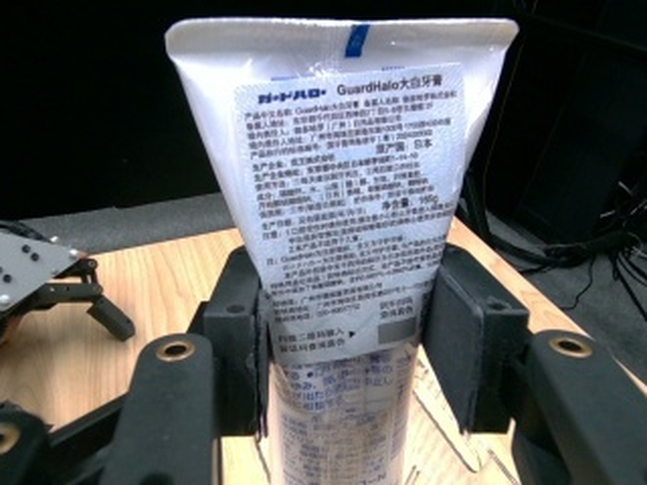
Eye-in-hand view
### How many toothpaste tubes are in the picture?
There is one toothpaste tube.

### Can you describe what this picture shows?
A black robot gripper holds a white toothpaste tube with a printed label above a light wooden table, with part of another mechanical device on the left and dark cables in the background on the right.

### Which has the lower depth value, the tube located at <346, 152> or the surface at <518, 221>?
tube located at <346, 152>

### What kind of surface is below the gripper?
A light wooden tabletop.

